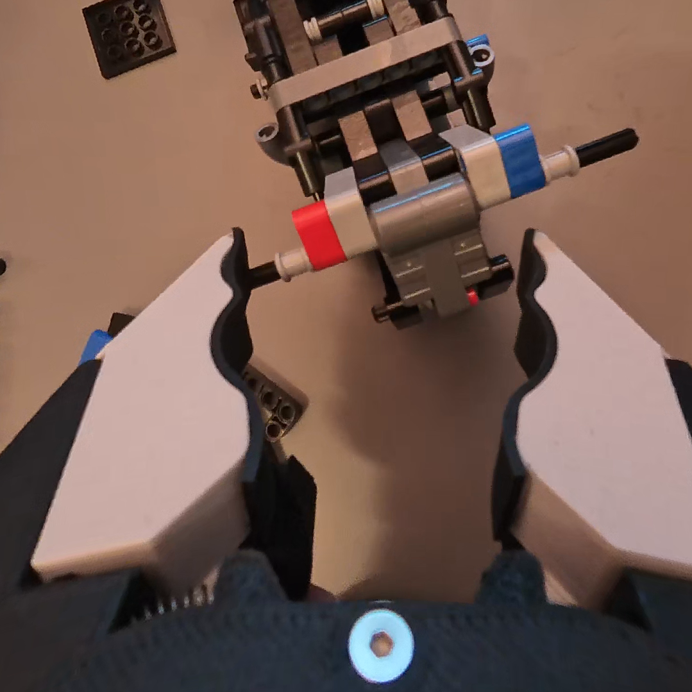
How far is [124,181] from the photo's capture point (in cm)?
20.9

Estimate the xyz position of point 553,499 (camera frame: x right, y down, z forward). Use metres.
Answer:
(0.027, 0.019, 0.067)

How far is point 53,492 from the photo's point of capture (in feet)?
0.24

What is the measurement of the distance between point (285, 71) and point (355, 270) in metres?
0.07

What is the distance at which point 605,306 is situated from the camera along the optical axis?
9.8cm

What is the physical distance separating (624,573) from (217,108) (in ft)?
0.67

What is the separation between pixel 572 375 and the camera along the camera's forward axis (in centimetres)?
8.4

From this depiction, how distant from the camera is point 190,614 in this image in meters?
0.06

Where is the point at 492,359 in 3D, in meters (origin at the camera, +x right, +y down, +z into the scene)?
(0.054, 0.004, 0.185)

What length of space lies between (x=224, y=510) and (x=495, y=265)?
89 millimetres

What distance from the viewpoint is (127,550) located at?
6.6 cm

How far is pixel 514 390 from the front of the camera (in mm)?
184

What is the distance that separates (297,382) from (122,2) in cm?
17.4

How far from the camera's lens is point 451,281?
12.7 centimetres

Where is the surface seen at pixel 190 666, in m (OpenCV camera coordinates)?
(-0.014, 0.029, 0.053)

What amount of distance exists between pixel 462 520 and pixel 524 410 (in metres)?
0.12

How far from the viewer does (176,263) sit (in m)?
0.20
